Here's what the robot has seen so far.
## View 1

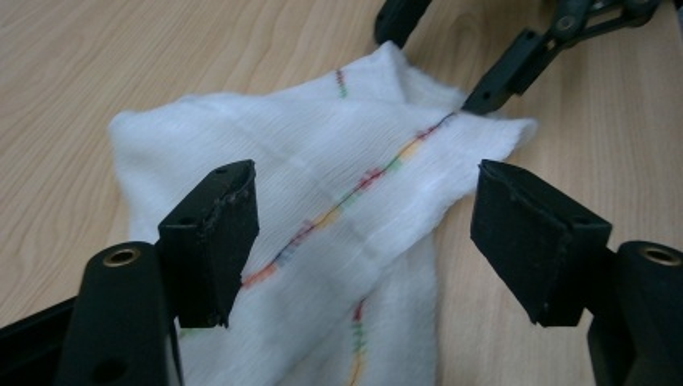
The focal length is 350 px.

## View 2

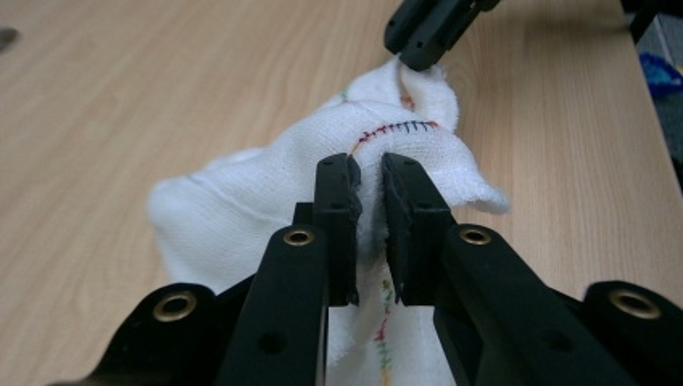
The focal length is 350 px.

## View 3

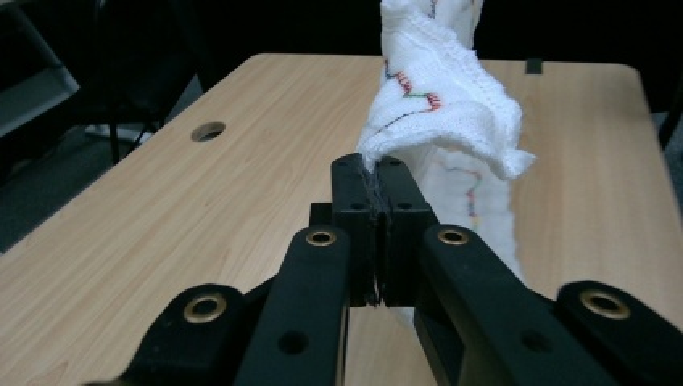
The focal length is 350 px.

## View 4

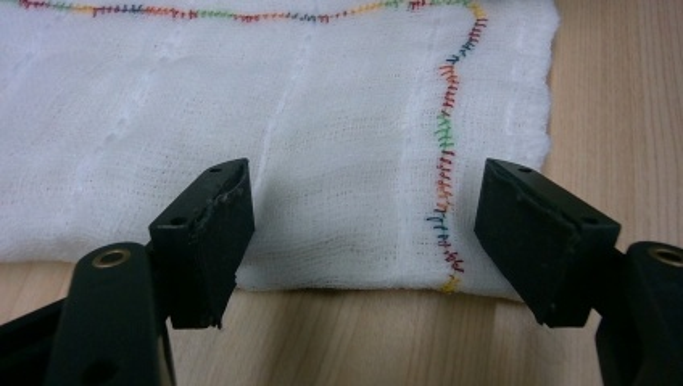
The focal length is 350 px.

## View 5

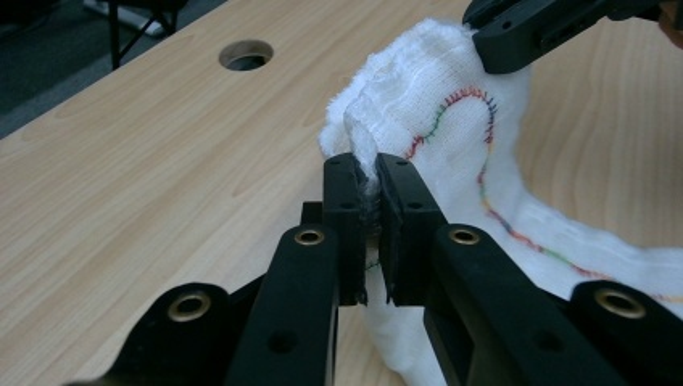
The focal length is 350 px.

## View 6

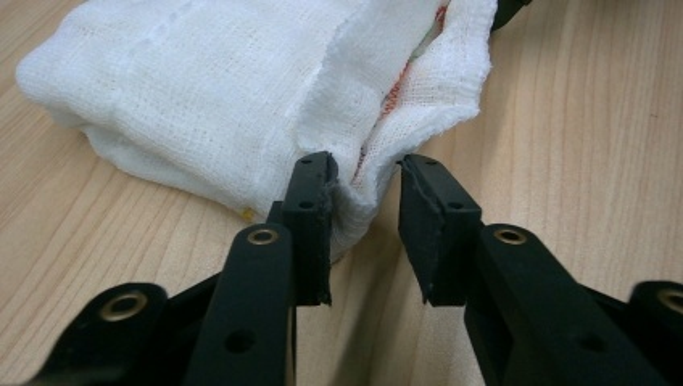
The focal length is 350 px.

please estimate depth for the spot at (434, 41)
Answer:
Roughly 10.7 cm
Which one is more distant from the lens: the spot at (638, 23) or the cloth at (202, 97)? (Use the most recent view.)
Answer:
The spot at (638, 23)
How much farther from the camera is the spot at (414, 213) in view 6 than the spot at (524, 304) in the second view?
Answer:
3.0 cm
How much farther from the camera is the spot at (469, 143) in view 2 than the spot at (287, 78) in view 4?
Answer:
7.5 cm
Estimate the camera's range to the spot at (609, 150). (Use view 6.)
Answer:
Roughly 12.5 cm
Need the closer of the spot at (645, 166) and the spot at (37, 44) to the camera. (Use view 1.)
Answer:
The spot at (645, 166)
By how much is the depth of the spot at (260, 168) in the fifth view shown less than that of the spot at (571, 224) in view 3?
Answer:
5.4 cm
